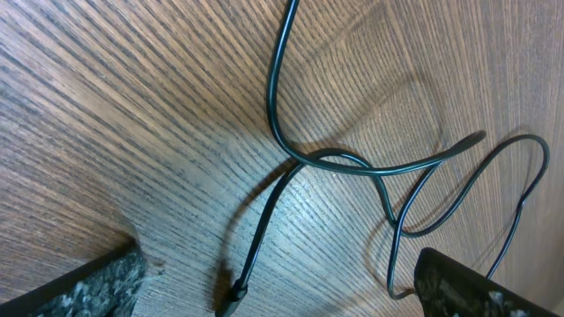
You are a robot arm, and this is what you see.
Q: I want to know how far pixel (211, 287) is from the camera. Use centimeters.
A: approx. 12.2 cm
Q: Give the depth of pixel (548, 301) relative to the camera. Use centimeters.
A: approx. 56.2 cm
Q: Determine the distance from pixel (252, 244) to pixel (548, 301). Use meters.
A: approx. 0.741 m
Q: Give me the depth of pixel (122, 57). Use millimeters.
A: approx. 75 mm
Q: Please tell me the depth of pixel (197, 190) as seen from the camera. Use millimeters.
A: approx. 100 mm
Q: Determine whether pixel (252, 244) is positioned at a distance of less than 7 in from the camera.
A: yes
